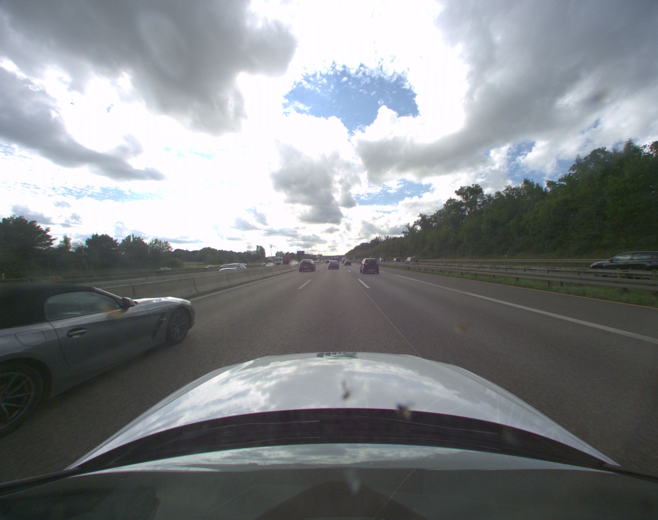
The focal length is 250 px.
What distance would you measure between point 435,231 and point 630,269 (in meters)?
57.8

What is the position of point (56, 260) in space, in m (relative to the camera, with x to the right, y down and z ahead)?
(-48.05, 0.31, 42.72)

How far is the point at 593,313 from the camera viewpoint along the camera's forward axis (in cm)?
639

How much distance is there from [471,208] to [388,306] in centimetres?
7220

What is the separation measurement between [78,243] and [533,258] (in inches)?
3093

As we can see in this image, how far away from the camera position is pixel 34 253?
40.1 metres

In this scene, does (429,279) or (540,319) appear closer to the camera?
(540,319)

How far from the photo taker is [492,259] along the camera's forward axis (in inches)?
1445

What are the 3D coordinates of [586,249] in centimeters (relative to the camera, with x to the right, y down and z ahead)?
(2628, -91, 2559)

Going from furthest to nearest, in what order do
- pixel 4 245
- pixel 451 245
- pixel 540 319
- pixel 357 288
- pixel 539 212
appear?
pixel 451 245 > pixel 4 245 > pixel 539 212 > pixel 357 288 > pixel 540 319

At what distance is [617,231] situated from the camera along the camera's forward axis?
23.3 metres

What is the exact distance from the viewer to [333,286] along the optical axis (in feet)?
46.9

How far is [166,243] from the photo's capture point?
224ft

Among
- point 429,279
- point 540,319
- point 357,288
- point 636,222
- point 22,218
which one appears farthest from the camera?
point 22,218

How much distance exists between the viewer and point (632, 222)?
2208 centimetres

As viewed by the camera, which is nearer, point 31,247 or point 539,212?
point 539,212

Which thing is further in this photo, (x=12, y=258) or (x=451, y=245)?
(x=451, y=245)

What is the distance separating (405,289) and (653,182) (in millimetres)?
28970

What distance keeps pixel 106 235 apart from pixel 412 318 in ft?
231

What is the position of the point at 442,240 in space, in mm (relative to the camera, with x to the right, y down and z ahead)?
(26749, -4315, 60721)

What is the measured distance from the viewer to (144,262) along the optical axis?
206 feet

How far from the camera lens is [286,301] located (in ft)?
30.6

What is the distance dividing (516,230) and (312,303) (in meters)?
40.6
